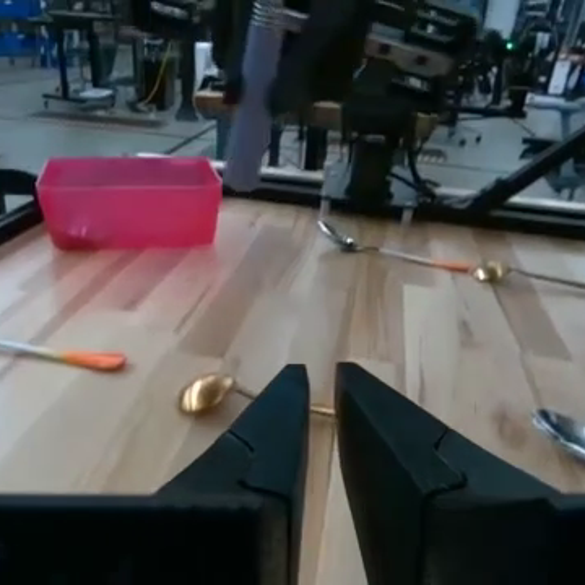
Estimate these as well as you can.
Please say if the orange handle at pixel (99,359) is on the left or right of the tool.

left

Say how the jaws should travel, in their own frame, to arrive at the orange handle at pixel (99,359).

left by 136 mm; down by 112 mm; forward by 236 mm

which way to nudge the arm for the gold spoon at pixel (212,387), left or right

left

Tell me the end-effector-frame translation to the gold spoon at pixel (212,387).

left by 54 mm; down by 118 mm; forward by 208 mm

